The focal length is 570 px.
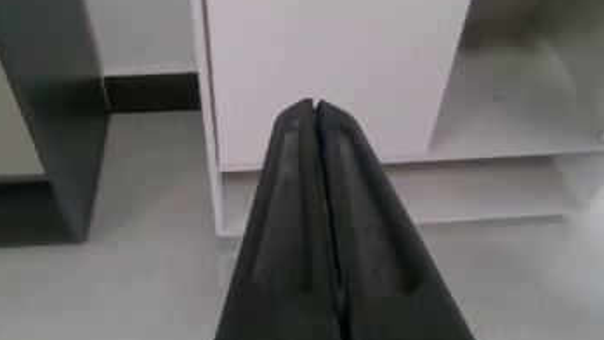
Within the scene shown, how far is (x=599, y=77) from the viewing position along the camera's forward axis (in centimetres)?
66.7

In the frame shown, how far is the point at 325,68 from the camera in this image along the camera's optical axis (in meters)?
0.542

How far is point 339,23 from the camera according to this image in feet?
1.664

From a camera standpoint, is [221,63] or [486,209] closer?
[221,63]

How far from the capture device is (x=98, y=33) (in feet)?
2.524

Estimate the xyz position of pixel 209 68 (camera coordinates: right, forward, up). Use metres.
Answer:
(-0.088, 0.530, 0.096)

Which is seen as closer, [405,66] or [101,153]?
[405,66]

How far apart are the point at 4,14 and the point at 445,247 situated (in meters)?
0.560

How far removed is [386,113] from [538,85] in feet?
0.819

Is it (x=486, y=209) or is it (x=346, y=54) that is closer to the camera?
(x=346, y=54)

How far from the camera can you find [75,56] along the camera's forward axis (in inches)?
27.16

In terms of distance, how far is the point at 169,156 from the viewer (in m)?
0.803

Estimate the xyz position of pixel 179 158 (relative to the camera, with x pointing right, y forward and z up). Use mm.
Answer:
(-175, 801, 16)

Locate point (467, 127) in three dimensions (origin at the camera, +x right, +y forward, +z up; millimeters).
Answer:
(193, 675, 50)

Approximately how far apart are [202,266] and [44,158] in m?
0.224

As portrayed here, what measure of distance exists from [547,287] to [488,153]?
0.606 ft

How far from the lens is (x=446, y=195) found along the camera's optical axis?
75.0cm

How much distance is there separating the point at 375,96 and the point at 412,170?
22.1 centimetres

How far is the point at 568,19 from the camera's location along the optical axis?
72.9cm

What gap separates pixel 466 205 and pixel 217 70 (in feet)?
1.268

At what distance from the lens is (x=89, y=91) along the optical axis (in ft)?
2.448
